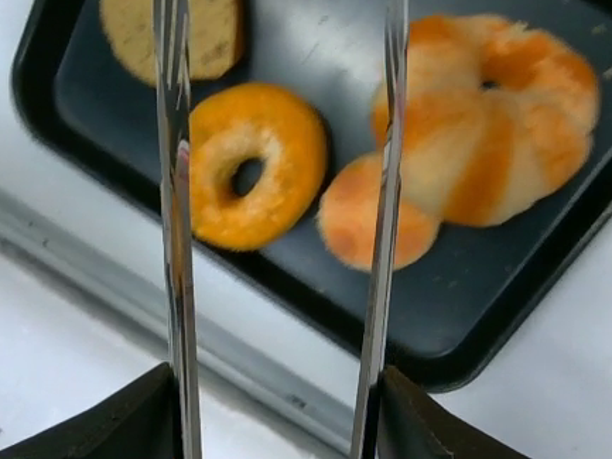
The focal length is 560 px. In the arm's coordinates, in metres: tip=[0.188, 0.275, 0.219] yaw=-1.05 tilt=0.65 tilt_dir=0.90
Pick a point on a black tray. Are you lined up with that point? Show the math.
Black tray: pixel (315, 20)
Where the gripper would land if it went straight down: (374, 259)
Error right in the image: about -0.042 m
Error up in the image: about 0.130 m
Image right, in the arm's axes = (cos(yaw), sin(yaw)) = (cos(-1.05), sin(-1.05)) = (0.498, -0.867)
Image up, in the arm's axes = (-sin(yaw), cos(yaw)) = (0.867, 0.498)
Move = error right * image right + error up * image up = -0.042 * (0.498, -0.867) + 0.130 * (0.867, 0.498) = (0.092, 0.101) m
New position = tip + move = (0.188, 0.275) + (0.092, 0.101) = (0.280, 0.376) m
Length of the move = sqrt(0.092^2 + 0.101^2) = 0.137 m
Lined up (within 0.02 m)? 0.137 >= 0.02, so no
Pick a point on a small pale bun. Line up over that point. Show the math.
Small pale bun: pixel (346, 216)
Where the gripper would land if it went straight down: (374, 259)
Error right in the image: about -0.015 m
Error up in the image: about 0.024 m
Image right, in the arm's axes = (cos(yaw), sin(yaw)) = (cos(-1.05), sin(-1.05)) = (0.498, -0.867)
Image up, in the arm's axes = (-sin(yaw), cos(yaw)) = (0.867, 0.498)
Move = error right * image right + error up * image up = -0.015 * (0.498, -0.867) + 0.024 * (0.867, 0.498) = (0.013, 0.025) m
New position = tip + move = (0.188, 0.275) + (0.013, 0.025) = (0.201, 0.300) m
Length of the move = sqrt(0.013^2 + 0.025^2) = 0.028 m
Lined up to begin with (within 0.02 m)? 0.028 >= 0.02, so no
